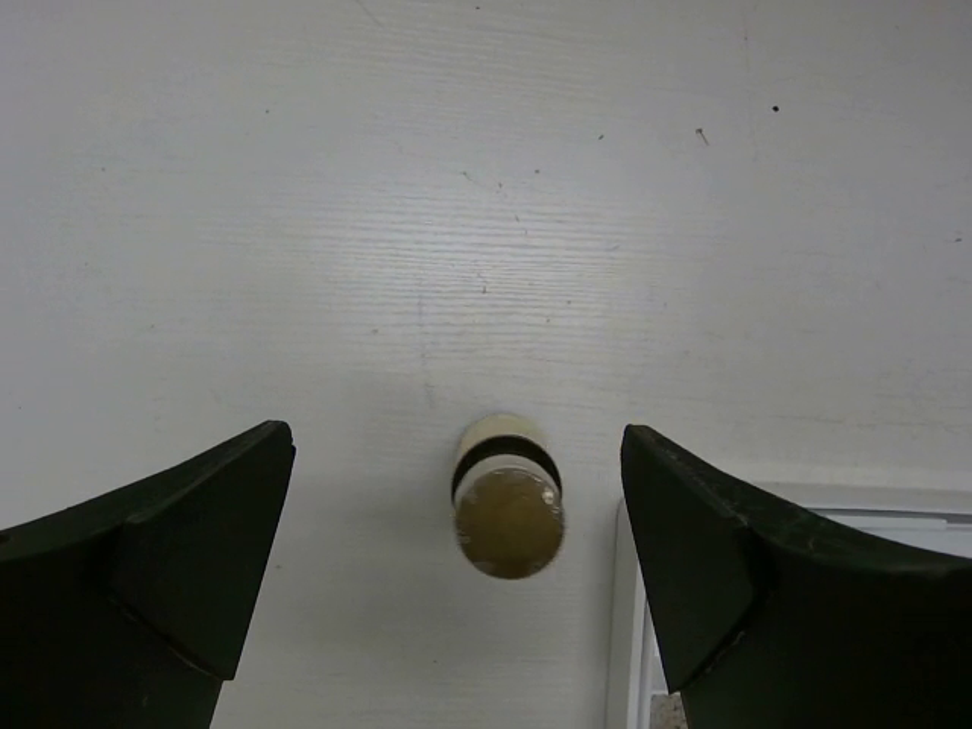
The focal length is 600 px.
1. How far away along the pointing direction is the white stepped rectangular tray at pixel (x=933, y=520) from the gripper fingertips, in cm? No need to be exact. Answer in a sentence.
The along-axis distance from the fingertips to the white stepped rectangular tray at pixel (x=933, y=520) works out to 4 cm.
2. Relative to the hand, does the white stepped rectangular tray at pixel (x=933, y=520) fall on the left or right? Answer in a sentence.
To bring the tool in line with the white stepped rectangular tray at pixel (x=933, y=520), nudge it right.
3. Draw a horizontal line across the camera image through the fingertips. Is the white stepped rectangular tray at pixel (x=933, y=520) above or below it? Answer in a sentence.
The white stepped rectangular tray at pixel (x=933, y=520) appears below the fingertips in the camera image.
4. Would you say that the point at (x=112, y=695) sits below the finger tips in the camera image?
Yes.
